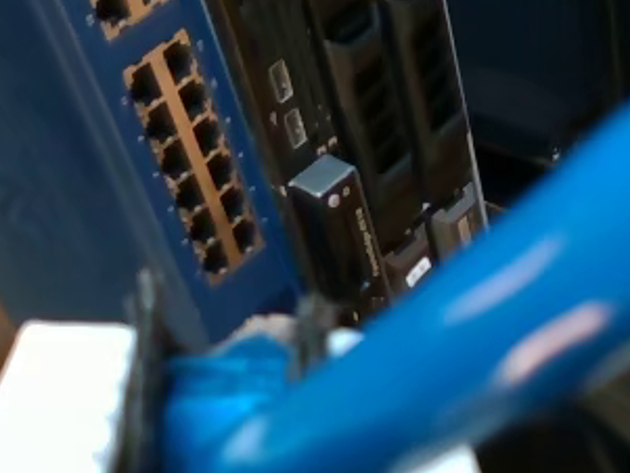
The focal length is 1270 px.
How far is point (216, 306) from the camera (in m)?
0.444
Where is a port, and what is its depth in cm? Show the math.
Pixel: (189, 143)
Opposite edges: (159, 172), (226, 146)
Size in the image = √((226 − 159)² + (172 − 146)²) = 72 px
Physical size ≈ 2.3 cm
Distance from the camera = focal length × physical size / size in the image = 1270 × 2.3 / 72 = 40.6 cm
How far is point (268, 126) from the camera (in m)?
0.418
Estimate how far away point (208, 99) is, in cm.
40.5
